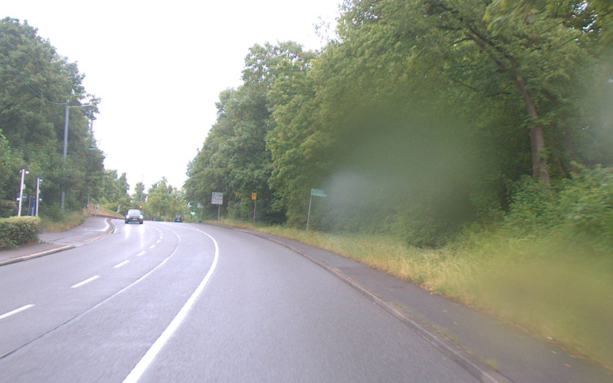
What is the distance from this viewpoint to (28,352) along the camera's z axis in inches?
333

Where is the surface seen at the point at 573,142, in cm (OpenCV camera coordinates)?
(794, -139, 2298)

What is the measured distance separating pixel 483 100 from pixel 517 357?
15413mm

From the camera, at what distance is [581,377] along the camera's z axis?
6.96 meters

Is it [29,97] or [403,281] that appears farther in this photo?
[29,97]

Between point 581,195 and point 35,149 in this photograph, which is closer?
point 581,195

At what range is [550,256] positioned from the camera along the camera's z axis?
17032mm

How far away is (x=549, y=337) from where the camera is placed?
9356 millimetres

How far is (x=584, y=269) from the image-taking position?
15.9m

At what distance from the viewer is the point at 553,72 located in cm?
2101

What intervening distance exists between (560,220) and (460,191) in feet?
34.5

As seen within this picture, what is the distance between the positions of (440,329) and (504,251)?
11.4 metres

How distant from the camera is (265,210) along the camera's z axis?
73.1m

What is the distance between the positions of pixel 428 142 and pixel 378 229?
52.4 ft

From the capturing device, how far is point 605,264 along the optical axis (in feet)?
49.7

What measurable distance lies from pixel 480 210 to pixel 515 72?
13.9ft

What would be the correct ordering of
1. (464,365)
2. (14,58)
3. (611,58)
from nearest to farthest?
(464,365) < (611,58) < (14,58)

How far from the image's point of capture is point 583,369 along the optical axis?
7.38 m

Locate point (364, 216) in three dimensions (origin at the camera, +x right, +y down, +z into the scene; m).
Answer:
(3.39, 1.37, 45.04)

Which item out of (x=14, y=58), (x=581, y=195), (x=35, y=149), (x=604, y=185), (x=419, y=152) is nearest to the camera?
(x=604, y=185)

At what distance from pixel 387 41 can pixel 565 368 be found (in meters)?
14.8

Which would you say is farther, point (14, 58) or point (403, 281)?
point (14, 58)

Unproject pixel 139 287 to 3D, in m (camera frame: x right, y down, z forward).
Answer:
(-3.48, 1.90, 16.14)
